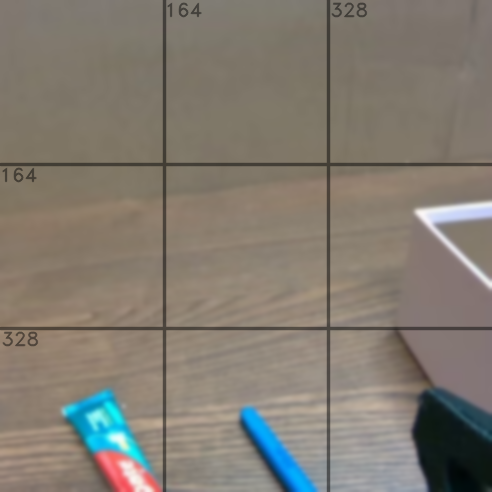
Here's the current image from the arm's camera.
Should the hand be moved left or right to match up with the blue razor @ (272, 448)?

right

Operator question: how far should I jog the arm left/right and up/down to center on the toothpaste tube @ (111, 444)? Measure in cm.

5.3 cm left, then 14.7 cm down

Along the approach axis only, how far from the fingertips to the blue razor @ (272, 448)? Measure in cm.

about 10.6 cm

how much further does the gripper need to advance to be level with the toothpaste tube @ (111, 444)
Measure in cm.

about 11.2 cm

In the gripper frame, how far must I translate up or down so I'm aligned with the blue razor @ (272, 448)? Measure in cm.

14.3 cm down

